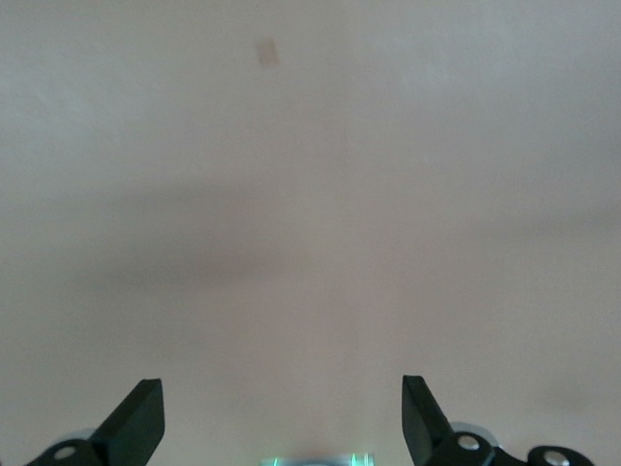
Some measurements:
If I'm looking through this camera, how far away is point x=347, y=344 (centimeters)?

62 cm

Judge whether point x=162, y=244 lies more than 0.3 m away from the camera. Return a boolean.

True

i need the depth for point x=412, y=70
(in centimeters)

50 cm

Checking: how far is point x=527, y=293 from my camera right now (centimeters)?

59 cm

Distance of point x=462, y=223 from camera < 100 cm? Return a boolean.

True

